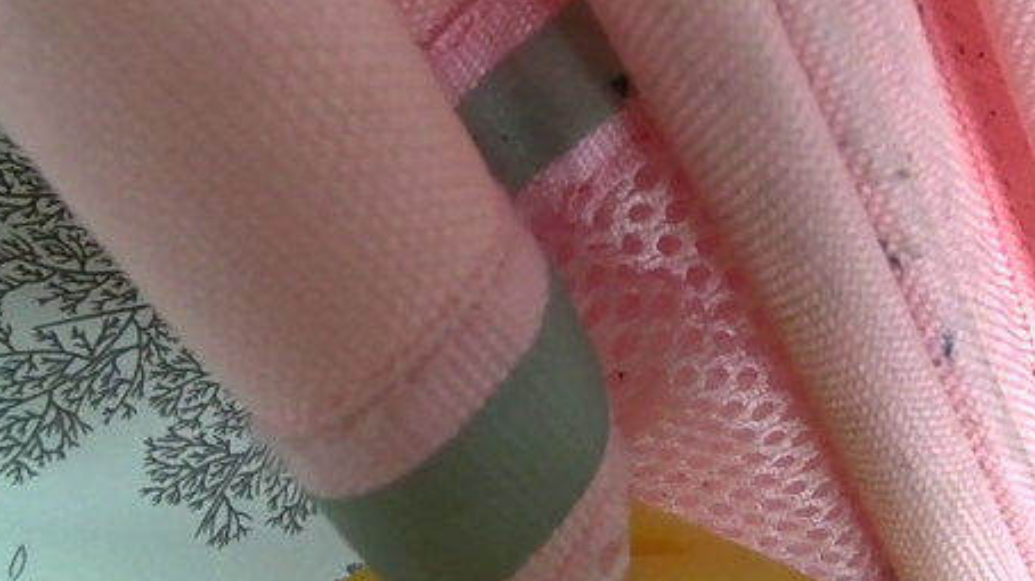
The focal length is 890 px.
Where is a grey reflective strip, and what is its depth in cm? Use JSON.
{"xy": [559, 85], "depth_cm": 8.5}
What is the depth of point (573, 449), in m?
0.063
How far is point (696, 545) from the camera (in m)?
0.078
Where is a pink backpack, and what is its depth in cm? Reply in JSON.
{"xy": [894, 169], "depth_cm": 9.1}
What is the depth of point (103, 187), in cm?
5.7
